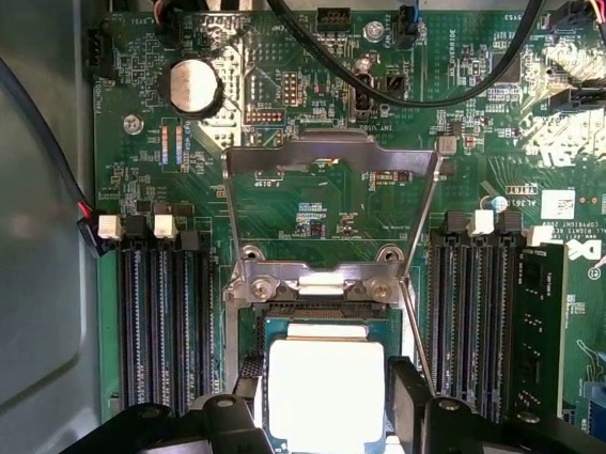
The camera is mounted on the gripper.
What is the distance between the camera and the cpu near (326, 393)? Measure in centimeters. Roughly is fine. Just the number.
14
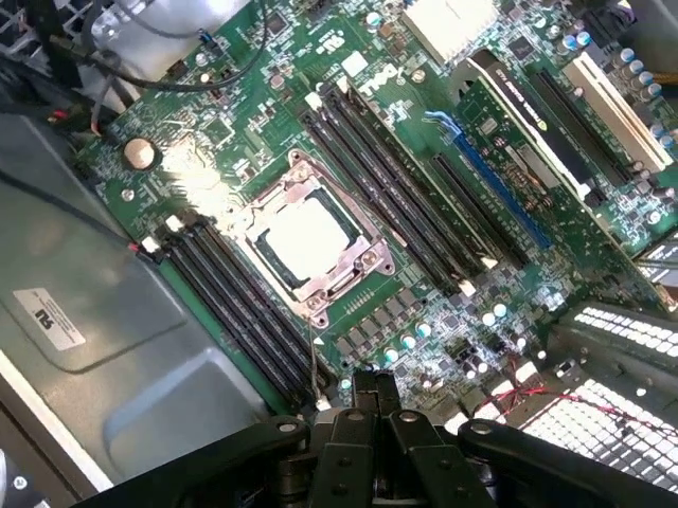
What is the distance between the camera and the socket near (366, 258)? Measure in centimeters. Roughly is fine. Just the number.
27
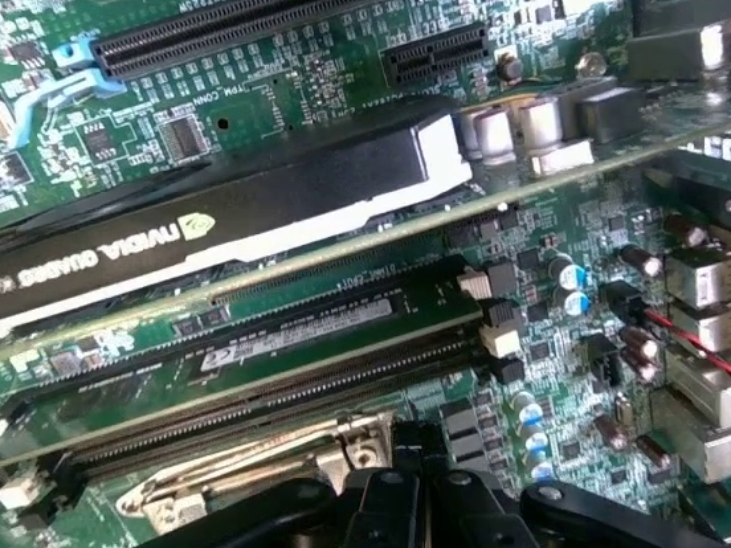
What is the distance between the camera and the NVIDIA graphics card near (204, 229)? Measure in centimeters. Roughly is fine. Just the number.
8
